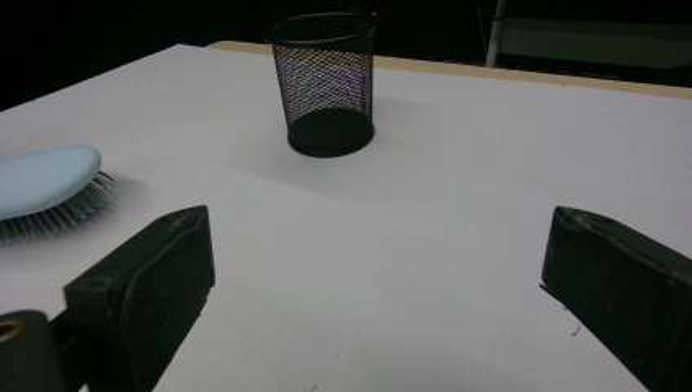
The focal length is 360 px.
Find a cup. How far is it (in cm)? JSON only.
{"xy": [320, 43], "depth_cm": 24.7}
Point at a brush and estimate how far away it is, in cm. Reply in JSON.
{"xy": [56, 187], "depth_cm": 24.0}
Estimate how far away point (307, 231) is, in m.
0.24
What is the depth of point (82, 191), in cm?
26.8
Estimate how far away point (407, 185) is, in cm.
27.5
